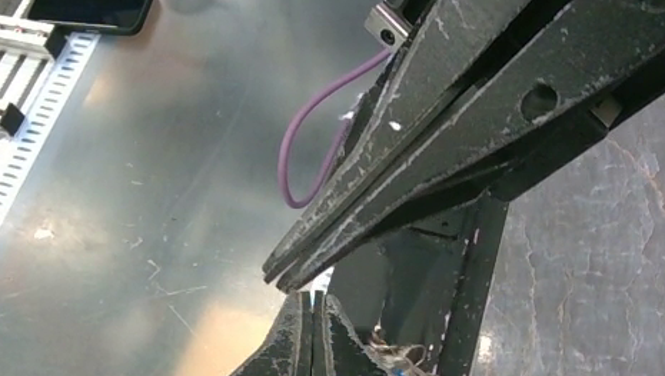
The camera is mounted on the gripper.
Estimate how far from the lens point (49, 129) is.
The camera is 682 mm from point (49, 129).
Which is the more distant of point (198, 83) and point (577, 268)?
Looks like point (198, 83).
What depth does the camera see point (30, 273) at?
I'd estimate 605 mm.
Say whether point (109, 35) is located less than 1000 mm from the camera that shot this. Return a boolean.
True
What depth would a depth sensor at the camera report for point (569, 155)?
I'd estimate 183 mm.
If you measured straight from point (198, 83) to point (49, 129) with a ruler, what would you get?
I get 173 mm.
Please give distance of point (109, 35) from point (568, 326).
Looks like 592 mm.
Could you estimate how far point (568, 326) is from the camera?
About 538 mm.
